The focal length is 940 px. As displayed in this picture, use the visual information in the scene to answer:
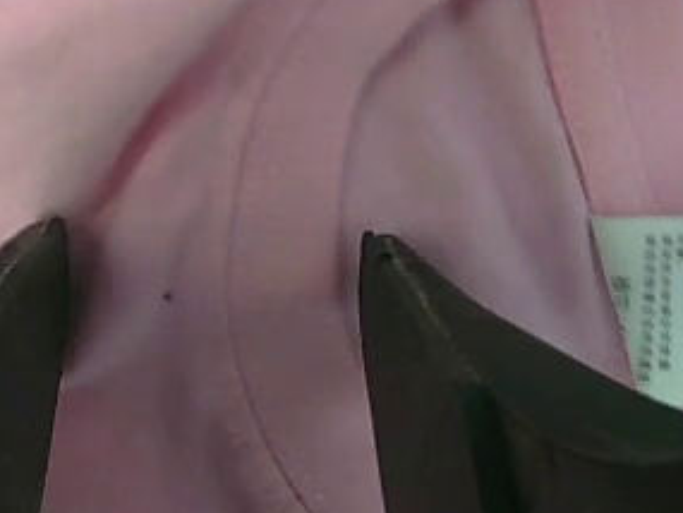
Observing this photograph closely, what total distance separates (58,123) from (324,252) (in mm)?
45

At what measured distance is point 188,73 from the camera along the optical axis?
136mm

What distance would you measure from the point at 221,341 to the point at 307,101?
0.040m

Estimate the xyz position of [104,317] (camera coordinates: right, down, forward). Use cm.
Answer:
(-3.7, 1.0, 14.6)

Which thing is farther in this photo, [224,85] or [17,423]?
[224,85]

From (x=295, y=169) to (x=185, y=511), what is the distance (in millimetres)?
60

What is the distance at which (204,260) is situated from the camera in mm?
145

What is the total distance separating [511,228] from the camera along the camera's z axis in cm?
14.9

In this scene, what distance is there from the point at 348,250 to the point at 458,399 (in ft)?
0.199

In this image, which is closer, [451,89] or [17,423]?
[17,423]

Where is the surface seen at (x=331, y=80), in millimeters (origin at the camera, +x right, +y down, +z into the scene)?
(-2, -26, 139)

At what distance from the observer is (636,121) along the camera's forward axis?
148mm

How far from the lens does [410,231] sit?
0.148 m

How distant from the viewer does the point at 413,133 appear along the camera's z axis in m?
0.144

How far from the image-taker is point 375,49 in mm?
139

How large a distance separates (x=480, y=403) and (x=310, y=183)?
6.4cm

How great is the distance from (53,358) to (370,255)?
0.158 feet

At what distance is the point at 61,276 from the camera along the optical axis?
0.135 m

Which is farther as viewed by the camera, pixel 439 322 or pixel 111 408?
pixel 111 408

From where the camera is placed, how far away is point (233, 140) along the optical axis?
5.51 inches

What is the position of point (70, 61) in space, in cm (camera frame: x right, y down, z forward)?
(-3.9, -2.8, 13.0)
